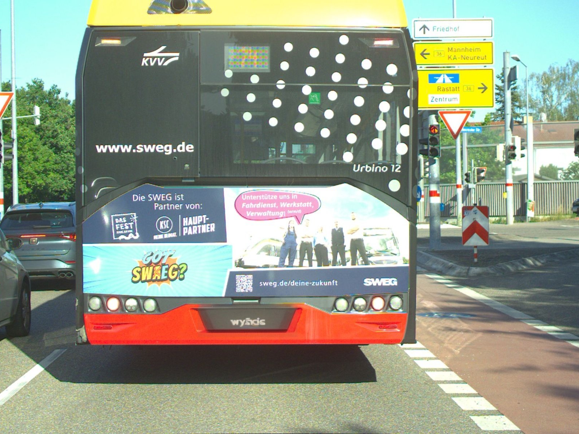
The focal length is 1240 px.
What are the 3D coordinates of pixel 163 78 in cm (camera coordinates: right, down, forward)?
(-91, -100, 899)

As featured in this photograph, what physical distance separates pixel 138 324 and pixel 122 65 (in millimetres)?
1891

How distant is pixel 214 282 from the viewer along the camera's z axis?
9052 millimetres

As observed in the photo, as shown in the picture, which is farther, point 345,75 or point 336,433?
point 345,75

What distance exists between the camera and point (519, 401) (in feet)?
30.2

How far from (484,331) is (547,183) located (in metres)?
53.0

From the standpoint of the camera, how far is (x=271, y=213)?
9.37 m

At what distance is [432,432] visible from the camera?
8.26 meters

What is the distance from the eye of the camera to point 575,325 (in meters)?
14.6

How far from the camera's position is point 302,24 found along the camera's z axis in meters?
9.03

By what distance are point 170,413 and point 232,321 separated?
908 mm

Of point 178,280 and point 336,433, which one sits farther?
point 178,280

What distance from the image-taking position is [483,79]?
3069cm

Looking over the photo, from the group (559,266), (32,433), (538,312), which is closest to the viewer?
(32,433)

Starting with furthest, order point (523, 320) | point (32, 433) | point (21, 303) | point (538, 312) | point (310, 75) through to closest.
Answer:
point (538, 312)
point (523, 320)
point (21, 303)
point (310, 75)
point (32, 433)

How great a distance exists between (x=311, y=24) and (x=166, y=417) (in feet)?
9.80

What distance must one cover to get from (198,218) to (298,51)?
1413mm

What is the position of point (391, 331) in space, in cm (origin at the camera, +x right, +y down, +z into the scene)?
(75, 84, 916)

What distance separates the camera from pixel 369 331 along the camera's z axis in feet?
29.9

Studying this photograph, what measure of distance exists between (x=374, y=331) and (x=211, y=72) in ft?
7.34

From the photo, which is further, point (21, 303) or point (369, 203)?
point (21, 303)

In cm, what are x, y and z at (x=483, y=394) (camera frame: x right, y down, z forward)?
(149, 136, 955)

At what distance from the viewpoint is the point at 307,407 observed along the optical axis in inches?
352
